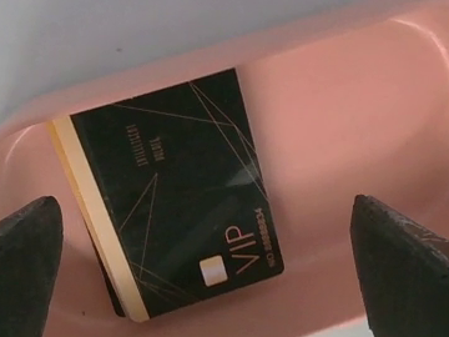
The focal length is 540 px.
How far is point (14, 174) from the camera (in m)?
0.19
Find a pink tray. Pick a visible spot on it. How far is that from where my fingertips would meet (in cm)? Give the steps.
Where the fingertips would meet: pixel (205, 211), depth ≈ 14.9 cm
Pink tray: pixel (389, 87), depth ≈ 20.4 cm
Forward = object depth − fingertip depth = 20.4 − 14.9 = 5.5 cm
Right of the fingertips ≈ 7.0 cm
Down from the fingertips ≈ -4.0 cm
Total distance = √(forward² + right² + down²) = √(5.5² + 7.0² + (-4.0)²) = 9.8 cm
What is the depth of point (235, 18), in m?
0.19
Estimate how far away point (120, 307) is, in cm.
20.3
